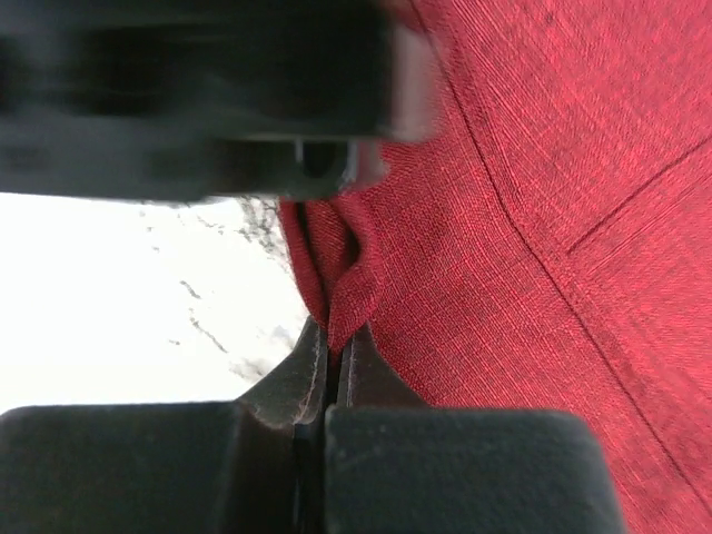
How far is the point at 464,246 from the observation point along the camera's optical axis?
13.7cm

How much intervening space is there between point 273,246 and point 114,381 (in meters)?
0.079

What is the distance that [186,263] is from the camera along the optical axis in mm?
152

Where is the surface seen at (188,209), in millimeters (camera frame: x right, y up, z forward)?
(-58, 20, 149)

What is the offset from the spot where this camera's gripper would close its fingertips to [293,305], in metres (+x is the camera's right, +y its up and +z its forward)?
(-0.017, 0.007, 0.005)

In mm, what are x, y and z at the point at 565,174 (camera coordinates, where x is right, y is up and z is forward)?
(66, 30, 138)

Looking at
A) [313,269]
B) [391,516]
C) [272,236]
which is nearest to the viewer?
[391,516]

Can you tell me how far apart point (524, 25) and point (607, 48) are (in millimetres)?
27

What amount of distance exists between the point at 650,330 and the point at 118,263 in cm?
18.3

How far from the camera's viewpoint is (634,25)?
0.131m

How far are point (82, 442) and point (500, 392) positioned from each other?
13.2cm

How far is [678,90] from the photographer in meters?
0.134

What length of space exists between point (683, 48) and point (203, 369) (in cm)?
19.0

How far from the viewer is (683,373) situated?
14.8 cm

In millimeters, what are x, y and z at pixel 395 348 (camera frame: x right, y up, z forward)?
(11, -25, 135)

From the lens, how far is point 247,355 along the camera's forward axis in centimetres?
15.8

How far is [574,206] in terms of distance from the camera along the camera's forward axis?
13.9cm

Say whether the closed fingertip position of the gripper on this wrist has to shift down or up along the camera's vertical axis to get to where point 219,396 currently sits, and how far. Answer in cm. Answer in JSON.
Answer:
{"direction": "down", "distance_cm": 2.7}

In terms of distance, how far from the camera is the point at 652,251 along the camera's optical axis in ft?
0.464

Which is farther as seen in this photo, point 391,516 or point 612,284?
point 612,284

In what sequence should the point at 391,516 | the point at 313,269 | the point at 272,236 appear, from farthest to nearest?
1. the point at 272,236
2. the point at 313,269
3. the point at 391,516

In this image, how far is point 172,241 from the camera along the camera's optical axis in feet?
0.495

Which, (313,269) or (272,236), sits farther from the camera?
(272,236)

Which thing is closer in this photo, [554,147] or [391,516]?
[391,516]

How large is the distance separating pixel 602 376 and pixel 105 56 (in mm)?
158

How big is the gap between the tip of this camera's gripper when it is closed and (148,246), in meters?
0.073

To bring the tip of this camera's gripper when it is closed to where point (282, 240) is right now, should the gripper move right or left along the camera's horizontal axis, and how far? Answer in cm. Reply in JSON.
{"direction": "left", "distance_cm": 2.0}
